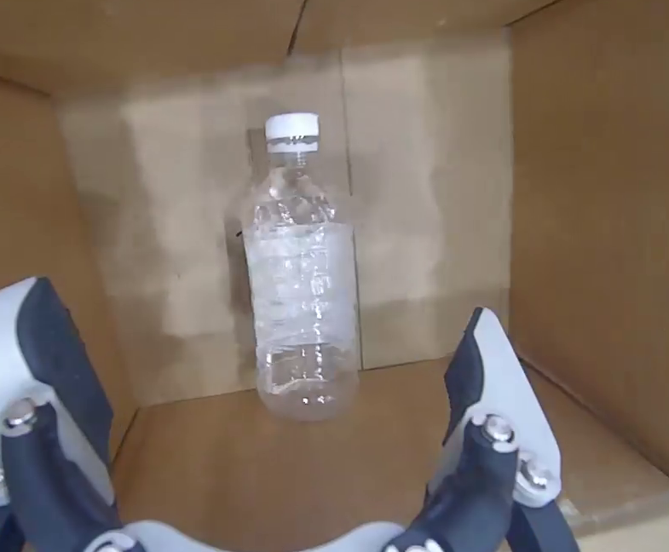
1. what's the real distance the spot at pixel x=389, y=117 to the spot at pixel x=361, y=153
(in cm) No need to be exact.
About 3 cm.
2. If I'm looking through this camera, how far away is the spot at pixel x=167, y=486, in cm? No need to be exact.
21 cm from the camera.
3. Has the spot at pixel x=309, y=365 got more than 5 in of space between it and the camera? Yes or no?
Yes
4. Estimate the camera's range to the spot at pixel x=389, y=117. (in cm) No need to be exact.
Maybe 27 cm.
